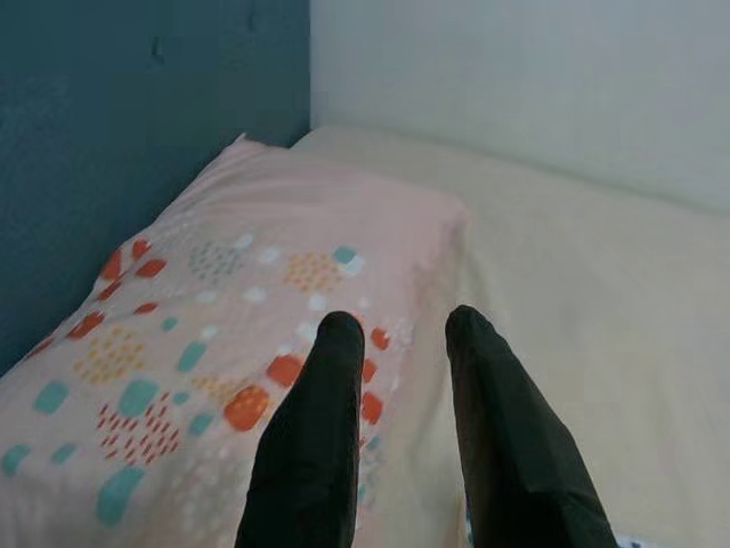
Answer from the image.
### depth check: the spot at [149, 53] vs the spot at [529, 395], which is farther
spot at [149, 53]

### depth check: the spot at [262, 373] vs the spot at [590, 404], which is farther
spot at [590, 404]

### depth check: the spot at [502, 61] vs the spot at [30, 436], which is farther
spot at [502, 61]

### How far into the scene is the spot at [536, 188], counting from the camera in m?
0.871

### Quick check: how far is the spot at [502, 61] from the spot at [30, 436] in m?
0.867

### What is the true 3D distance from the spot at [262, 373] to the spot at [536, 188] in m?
0.680

